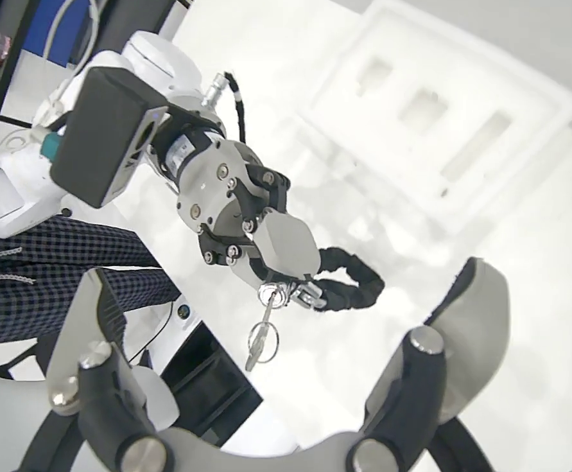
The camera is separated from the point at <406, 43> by 43 centimetres.
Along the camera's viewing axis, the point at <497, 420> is 39 centimetres out.
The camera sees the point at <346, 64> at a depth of 46 centimetres.
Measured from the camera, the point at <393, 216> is 46 centimetres away.
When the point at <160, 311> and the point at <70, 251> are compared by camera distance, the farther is the point at <160, 311>.
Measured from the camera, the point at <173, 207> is 66 centimetres away.
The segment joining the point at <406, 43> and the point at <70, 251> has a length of 95 centimetres.
